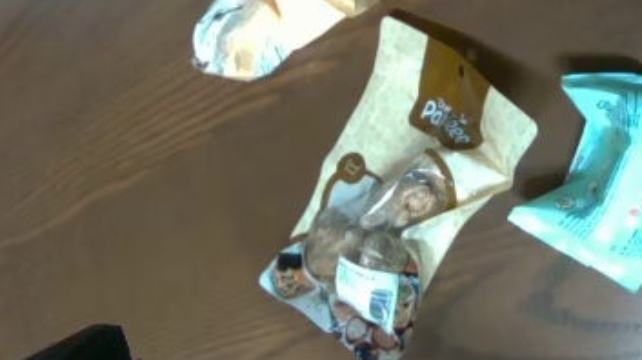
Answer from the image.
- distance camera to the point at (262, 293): 501 mm
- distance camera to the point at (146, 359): 579 mm
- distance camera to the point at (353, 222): 423 mm
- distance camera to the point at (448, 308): 411 mm
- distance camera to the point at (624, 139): 302 mm
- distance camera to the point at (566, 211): 326 mm
